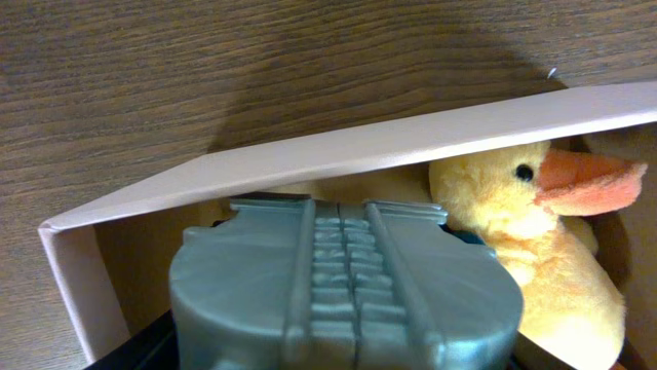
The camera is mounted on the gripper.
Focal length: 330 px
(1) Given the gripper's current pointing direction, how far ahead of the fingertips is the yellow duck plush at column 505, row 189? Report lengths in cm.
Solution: 3.6
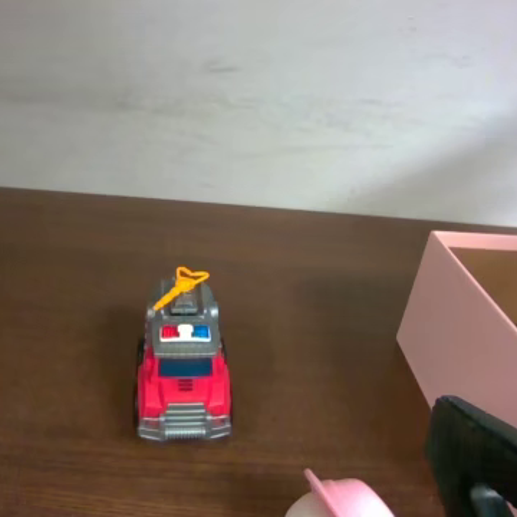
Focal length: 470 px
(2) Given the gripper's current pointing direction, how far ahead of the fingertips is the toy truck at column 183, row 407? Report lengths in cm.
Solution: 14.0
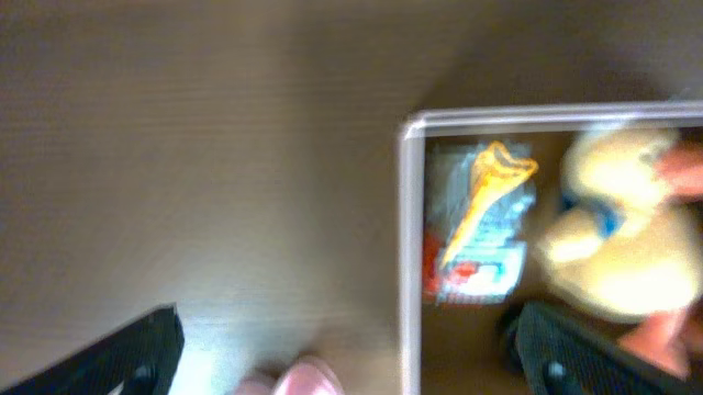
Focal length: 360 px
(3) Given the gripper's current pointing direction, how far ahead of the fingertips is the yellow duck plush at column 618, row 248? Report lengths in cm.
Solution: 9.4
